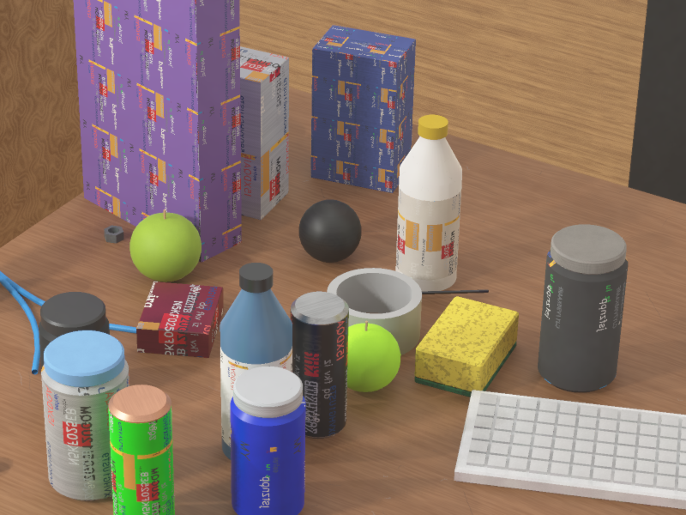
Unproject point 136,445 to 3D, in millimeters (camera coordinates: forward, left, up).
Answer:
(1713, 173, -158)

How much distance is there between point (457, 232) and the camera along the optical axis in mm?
2110

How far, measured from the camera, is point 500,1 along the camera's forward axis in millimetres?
4947

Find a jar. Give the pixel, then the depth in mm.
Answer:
(582, 308), 1918 mm

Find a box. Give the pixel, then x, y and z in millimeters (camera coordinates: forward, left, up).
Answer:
(362,107), at (2259, -21, 166)

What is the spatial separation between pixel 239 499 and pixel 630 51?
3106 millimetres

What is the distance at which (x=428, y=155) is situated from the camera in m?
2.057

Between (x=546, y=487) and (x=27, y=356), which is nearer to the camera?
(x=546, y=487)

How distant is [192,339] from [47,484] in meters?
0.239

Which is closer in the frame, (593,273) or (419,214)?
(593,273)

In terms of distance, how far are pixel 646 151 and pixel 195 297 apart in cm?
173.0

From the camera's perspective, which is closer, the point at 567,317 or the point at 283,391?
the point at 283,391

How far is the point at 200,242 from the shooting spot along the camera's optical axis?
2.122m

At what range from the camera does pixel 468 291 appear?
2112mm

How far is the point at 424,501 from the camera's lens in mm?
1827

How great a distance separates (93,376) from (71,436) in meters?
0.065

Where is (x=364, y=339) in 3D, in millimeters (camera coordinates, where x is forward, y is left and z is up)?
(1938, -21, -78)

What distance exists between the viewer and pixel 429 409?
76.64 inches

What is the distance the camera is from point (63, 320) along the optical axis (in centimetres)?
188.6
